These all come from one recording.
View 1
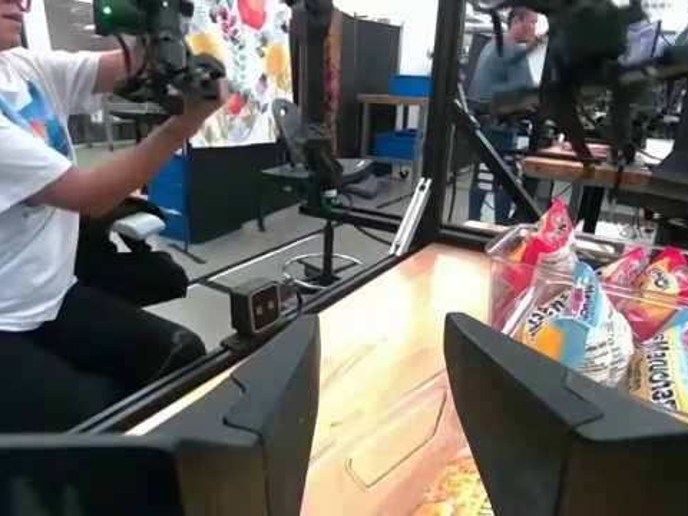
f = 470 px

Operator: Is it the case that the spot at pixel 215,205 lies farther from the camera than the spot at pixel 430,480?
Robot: Yes.
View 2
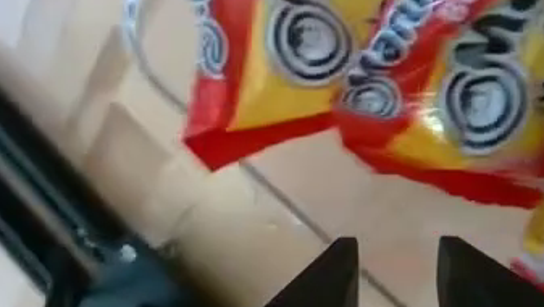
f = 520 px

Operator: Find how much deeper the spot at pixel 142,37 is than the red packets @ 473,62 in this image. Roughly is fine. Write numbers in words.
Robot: Seventeen centimetres.
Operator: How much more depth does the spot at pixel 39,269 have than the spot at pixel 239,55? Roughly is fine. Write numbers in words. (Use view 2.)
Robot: Twenty-two centimetres.
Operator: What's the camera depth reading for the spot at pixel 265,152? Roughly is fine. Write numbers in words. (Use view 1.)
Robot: Three hundred fifty-five centimetres.
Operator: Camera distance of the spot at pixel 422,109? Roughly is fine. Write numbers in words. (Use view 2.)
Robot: Twelve centimetres.
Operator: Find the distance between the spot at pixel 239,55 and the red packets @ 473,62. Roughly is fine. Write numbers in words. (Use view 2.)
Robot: Five centimetres.
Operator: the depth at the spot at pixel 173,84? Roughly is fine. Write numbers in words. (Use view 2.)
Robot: Twenty-seven centimetres.
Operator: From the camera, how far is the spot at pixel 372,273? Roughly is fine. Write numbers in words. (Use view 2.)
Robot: Twenty-four centimetres.
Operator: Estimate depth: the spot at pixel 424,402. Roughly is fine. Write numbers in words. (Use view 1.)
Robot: Thirty-nine centimetres.
